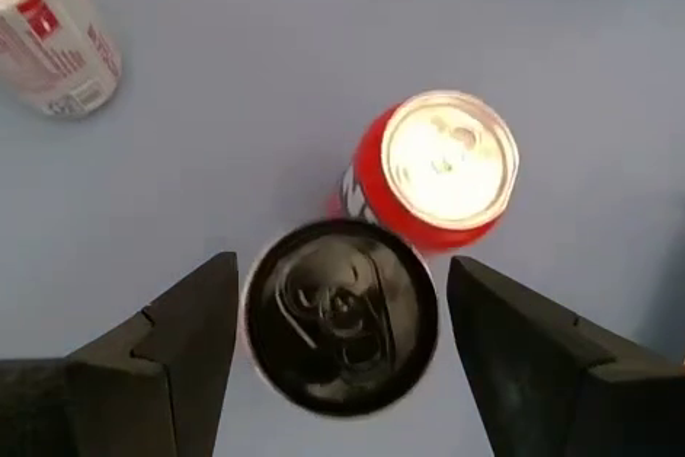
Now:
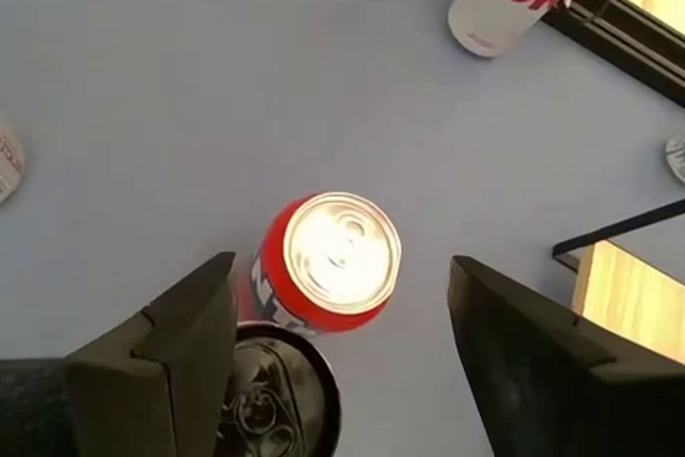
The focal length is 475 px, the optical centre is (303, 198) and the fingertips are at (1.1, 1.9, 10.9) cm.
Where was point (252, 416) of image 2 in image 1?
[337, 317]
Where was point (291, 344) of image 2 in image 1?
[386, 244]
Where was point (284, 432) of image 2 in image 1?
[371, 339]
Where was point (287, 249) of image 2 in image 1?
[385, 155]
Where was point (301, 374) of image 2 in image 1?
[394, 280]
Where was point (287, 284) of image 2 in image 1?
[383, 192]
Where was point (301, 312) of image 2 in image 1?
[398, 224]
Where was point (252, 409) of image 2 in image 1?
[337, 312]
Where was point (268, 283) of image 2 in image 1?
[361, 191]
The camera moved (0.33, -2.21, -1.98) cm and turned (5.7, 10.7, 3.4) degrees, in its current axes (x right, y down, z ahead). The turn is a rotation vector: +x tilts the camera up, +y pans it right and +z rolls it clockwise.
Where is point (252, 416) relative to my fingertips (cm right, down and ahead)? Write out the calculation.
Same point in image 1: (337, 317)
Lens distortion: small
Without the rotation = (337, 317) rotated by (-5.7, -10.7, -3.4) degrees = (256, 370)
Shift in y = 370 - 416 = -46 px
Pixels from centre = 370 - 198 = 172 px
Depth = (focal length * move down - pixels from centre * move ahead) / shift = (475 * (-2.21) - 172 * (-1.98)) / (-46) = (-1049.75 - (-340.56)) / (-46) = -709.19 / (-46) = 15.4 cm
Right of the camera = (x - centre x) * depth / focal length = (252 - 303) * 15.4 / 475 = -1.7 cm
Down from the camera = (y - centre y) * depth / focal length = (416 - 198) * 15.4 / 475 = 7.1 cm
From the fingertips = (right, down, depth) - fingertips = (-1.7, 7.1, 15.4) - (1.1, 1.9, 10.9) = (-2.8, 5.2, 4.5) cm
If I closed now, would that point be between the fingertips? no
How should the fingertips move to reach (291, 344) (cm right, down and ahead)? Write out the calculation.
Same point in image 1: (386, 244)
Lens distortion: small
Without the rotation = (386, 244) rotated by (-5.7, -10.7, -3.4) degrees = (301, 289)
Shift in y = 289 - 344 = -55 px
Pixels from centre = 289 - 198 = 91 px
Depth = (focal length * move down - pixels from centre * move ahead) / shift = (475 * (-2.21) - 91 * (-1.98)) / (-55) = (-1049.75 - (-180.18)) / (-55) = -869.57 / (-55) = 15.8 cm
Right of the camera = (x - centre x) * depth / focal length = (291 - 303) * 15.8 / 475 = -0.4 cm
Down from the camera = (y - centre y) * depth / focal length = (344 - 198) * 15.8 / 475 = 4.9 cm
From the fingertips = (right, down, depth) - fingertips = (-0.4, 4.9, 15.8) - (1.1, 1.9, 10.9) = (-1.5, 3.0, 4.9) cm
If I closed now, would that point be between the fingertips? no
